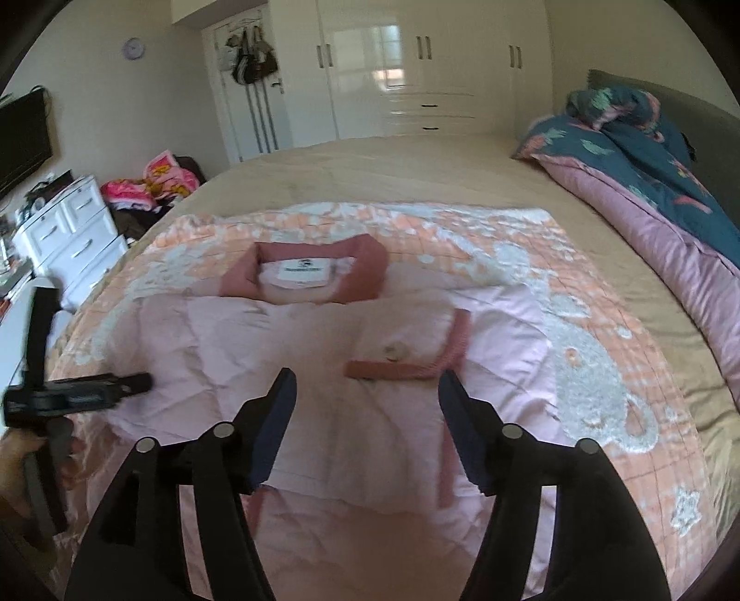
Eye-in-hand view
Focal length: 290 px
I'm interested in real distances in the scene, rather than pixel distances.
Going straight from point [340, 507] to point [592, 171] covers 85 cm.
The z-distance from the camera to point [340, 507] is 16 cm.
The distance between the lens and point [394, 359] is 20 cm.
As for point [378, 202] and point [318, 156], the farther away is point [318, 156].
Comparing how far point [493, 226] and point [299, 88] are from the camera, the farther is point [299, 88].
